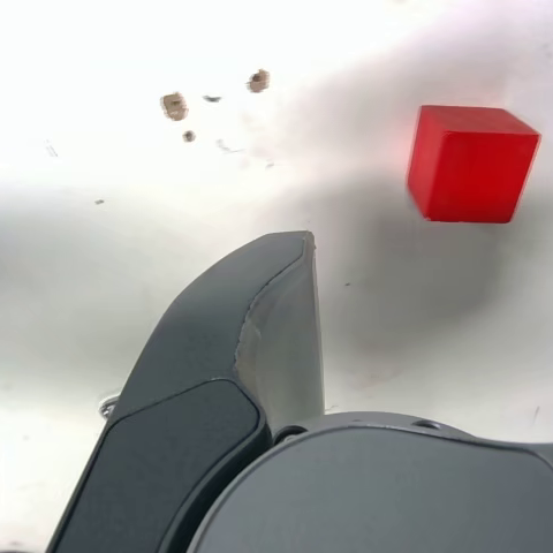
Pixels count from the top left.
I need the width of the red cube.

My estimate is 5.1 centimetres.

what is distance of the red cube to the camera

Close to 17.8 centimetres.

